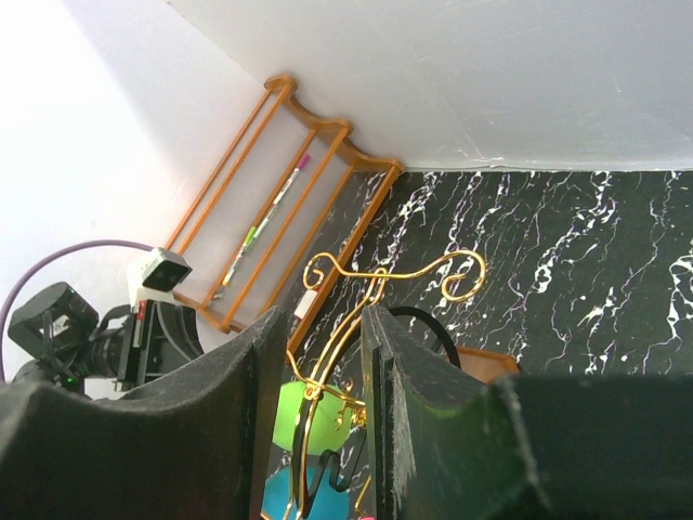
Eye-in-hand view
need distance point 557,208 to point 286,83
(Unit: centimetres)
About 54.7 centimetres.

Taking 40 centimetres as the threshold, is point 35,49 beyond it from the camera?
Yes.

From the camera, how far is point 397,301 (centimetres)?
About 76.4 centimetres.

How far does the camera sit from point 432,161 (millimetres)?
About 859 millimetres.

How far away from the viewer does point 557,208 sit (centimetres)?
About 63.3 centimetres.

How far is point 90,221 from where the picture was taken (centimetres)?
About 77.9 centimetres.

